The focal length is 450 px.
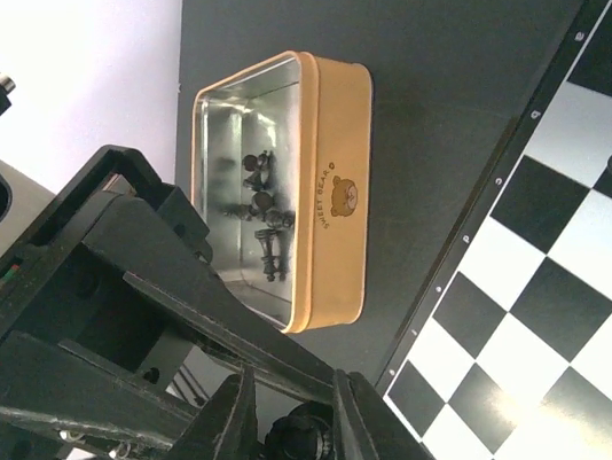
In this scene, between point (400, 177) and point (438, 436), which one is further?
point (400, 177)

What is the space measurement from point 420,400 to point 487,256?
9.2 cm

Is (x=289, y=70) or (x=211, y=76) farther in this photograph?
(x=211, y=76)

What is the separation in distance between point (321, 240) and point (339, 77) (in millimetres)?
102

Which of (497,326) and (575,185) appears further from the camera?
(497,326)

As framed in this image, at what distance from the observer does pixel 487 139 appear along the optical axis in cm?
23.1

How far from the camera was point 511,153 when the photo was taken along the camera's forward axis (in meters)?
0.204

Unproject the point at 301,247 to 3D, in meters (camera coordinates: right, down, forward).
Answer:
(-0.003, 0.011, 0.276)

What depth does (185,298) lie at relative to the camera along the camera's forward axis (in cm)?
10.8

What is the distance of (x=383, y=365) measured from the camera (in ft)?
0.898

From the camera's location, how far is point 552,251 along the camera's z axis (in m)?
0.189

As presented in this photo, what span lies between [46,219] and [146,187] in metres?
0.034

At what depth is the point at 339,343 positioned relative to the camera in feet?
1.092

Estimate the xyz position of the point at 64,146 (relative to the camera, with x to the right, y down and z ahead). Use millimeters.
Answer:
(-343, -119, 619)

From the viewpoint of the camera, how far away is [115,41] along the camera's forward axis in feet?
2.064

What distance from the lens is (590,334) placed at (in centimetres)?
17.8

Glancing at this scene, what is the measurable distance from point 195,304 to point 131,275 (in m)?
0.019

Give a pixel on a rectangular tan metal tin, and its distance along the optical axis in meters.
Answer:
(338, 192), 0.289 meters
